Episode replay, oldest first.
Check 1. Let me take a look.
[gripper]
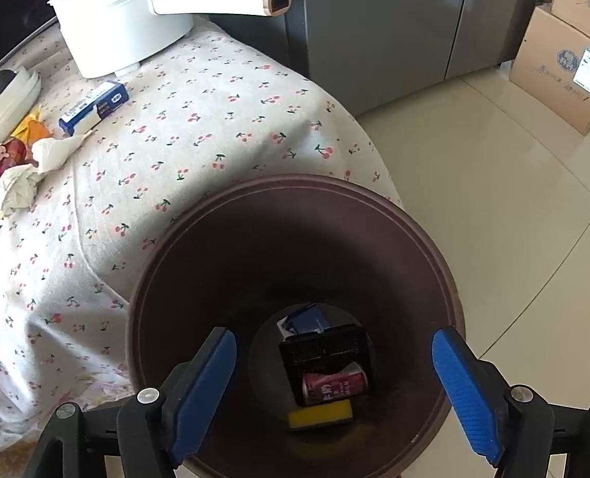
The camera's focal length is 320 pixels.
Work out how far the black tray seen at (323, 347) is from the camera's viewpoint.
Estimated at 393 millimetres.
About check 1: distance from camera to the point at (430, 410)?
Depth: 180 millimetres.
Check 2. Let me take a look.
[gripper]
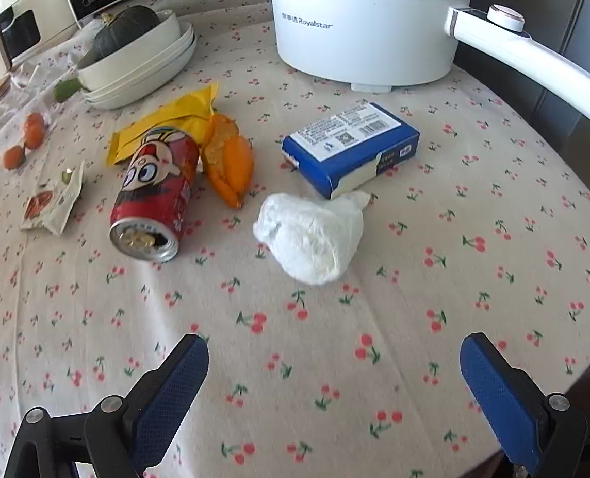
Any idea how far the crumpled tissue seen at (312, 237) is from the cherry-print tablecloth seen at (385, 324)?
Close to 65 millimetres.
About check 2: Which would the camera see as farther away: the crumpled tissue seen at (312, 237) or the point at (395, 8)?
The point at (395, 8), I'd say.
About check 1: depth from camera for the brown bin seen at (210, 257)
The depth is 297 millimetres.
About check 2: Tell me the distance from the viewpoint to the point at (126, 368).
Close to 181 millimetres.
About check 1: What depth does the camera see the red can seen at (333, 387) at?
That's 381 millimetres.
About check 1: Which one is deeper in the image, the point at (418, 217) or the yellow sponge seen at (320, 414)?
That would be the point at (418, 217).
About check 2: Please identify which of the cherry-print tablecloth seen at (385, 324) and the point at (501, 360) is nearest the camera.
That's the point at (501, 360).
